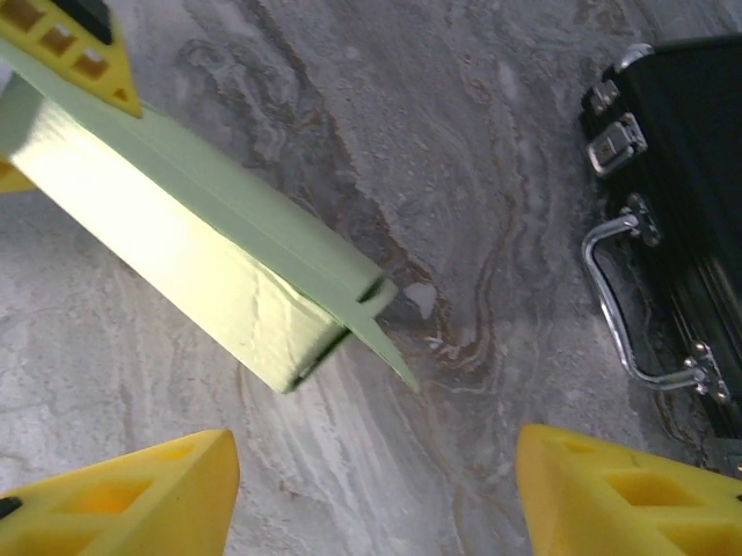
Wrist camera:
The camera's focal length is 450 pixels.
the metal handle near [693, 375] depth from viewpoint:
24.9 cm
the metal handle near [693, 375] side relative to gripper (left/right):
Right
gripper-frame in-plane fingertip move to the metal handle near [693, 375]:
Right: 17.8 cm, down: 8.4 cm
